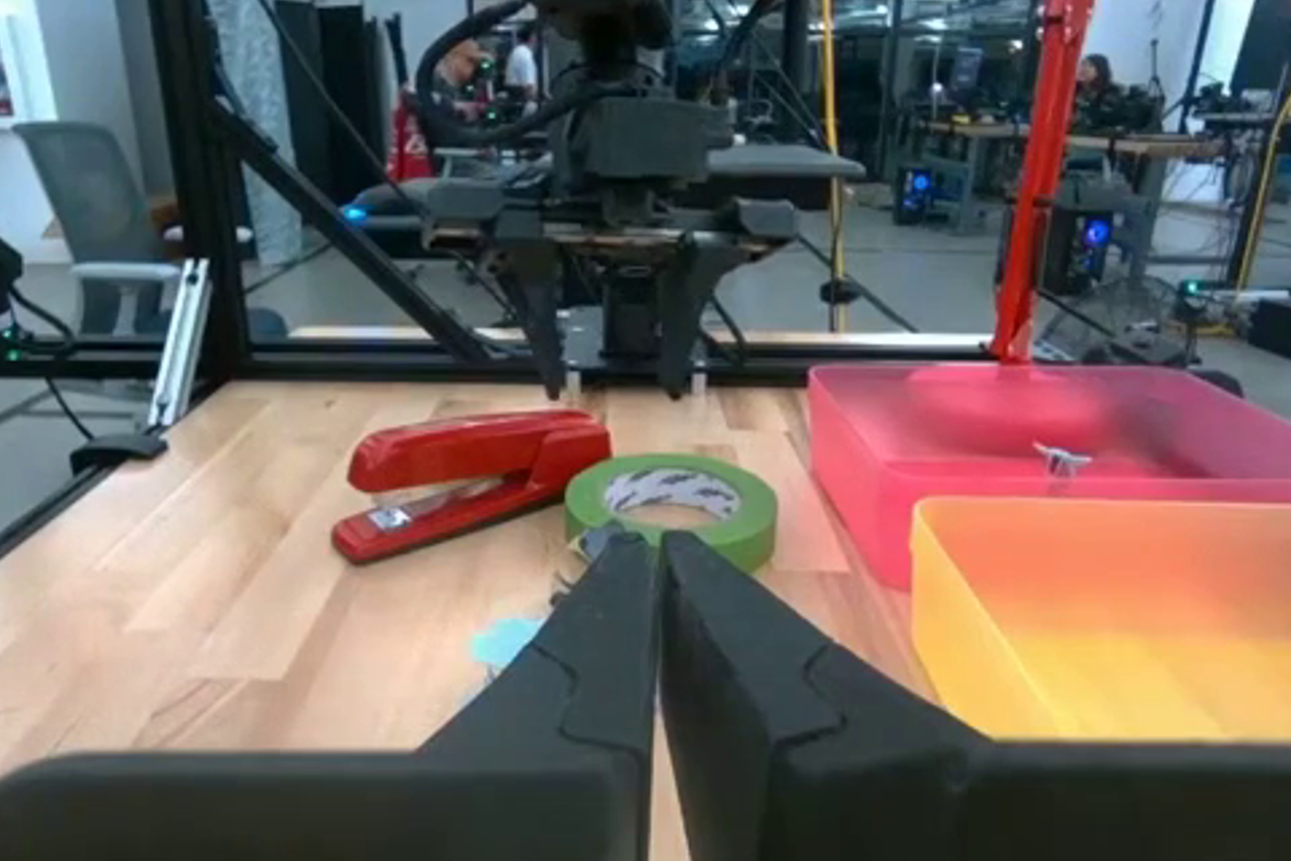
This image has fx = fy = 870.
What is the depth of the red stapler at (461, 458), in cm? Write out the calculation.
Real span ~ 6.4 cm
Opposite edges: (450, 421), (483, 526)
Apparent span = sqrt((483 - 450)**2 + (526 - 421)**2) = 110 px
Distance = focal length * real span / apparent span = 870 * 6.4 / 110 = 50.6 cm
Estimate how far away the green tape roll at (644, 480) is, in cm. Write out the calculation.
Real span ~ 11.9 cm
Opposite edges: (569, 486), (776, 522)
Apparent span = sqrt((776 - 569)**2 + (522 - 486)**2) = 210 px
Distance = focal length * real span / apparent span = 870 * 11.9 / 210 = 49.3 cm
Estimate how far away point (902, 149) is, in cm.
598.2
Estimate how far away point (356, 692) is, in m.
0.374
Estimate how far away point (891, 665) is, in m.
0.390
